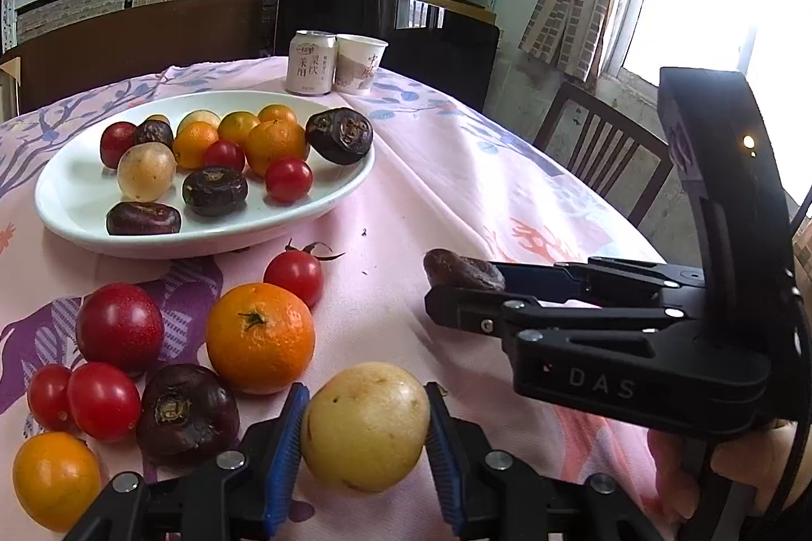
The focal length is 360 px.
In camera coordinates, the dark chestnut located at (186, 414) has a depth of 112 mm.
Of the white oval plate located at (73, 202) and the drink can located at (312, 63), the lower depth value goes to the white oval plate.
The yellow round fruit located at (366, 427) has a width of 35 mm.
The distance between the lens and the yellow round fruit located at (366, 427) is 89 mm.
